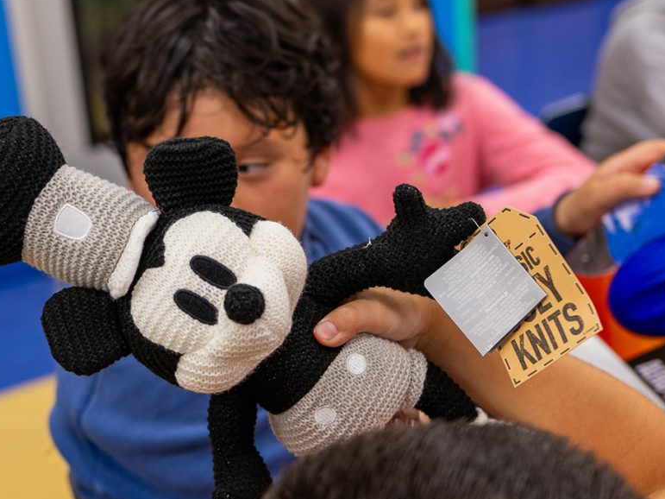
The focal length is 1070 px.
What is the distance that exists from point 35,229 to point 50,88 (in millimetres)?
2607

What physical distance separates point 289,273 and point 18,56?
2.49 m

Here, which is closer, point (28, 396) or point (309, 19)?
point (309, 19)

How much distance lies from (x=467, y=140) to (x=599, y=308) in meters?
0.93

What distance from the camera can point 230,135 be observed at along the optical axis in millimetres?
850

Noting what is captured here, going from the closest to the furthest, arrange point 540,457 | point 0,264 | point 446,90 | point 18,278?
point 540,457
point 0,264
point 446,90
point 18,278

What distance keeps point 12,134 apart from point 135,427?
343 mm

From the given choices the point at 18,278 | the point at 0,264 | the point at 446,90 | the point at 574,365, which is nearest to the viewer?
the point at 0,264

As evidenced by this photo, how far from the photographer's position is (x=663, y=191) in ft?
2.90

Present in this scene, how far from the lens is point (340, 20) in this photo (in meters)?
1.67

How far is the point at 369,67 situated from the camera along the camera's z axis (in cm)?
168

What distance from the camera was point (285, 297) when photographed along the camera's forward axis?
1.66 ft

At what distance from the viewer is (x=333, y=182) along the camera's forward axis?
1.56 meters

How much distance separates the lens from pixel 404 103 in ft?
5.80

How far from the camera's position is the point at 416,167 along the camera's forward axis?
5.61ft

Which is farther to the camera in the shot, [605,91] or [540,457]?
[605,91]

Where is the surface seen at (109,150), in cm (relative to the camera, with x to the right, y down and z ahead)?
(-21, -9, 102)

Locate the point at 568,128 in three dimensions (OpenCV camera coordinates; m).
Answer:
(0.42, -0.21, 1.94)

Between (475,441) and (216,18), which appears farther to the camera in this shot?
(216,18)

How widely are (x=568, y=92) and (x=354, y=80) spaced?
2.56 meters

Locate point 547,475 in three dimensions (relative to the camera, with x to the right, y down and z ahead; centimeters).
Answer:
(9, 9, 44)

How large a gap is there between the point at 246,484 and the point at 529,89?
3765 millimetres

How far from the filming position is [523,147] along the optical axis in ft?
5.71
